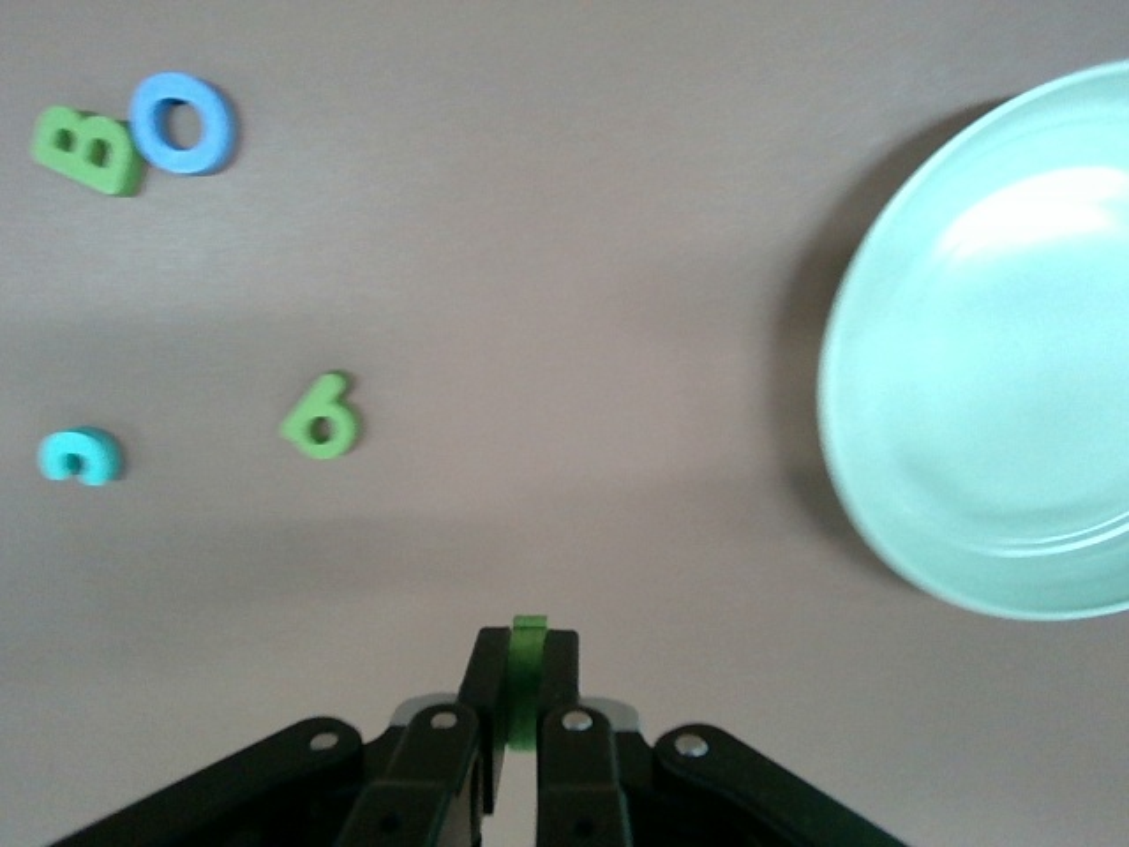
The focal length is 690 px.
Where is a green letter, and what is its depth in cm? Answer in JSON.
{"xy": [89, 149], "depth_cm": 23.1}
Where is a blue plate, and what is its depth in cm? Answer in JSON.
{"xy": [974, 366], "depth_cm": 25.8}
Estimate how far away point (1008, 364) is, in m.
0.257
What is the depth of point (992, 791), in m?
0.319
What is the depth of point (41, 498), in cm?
27.9
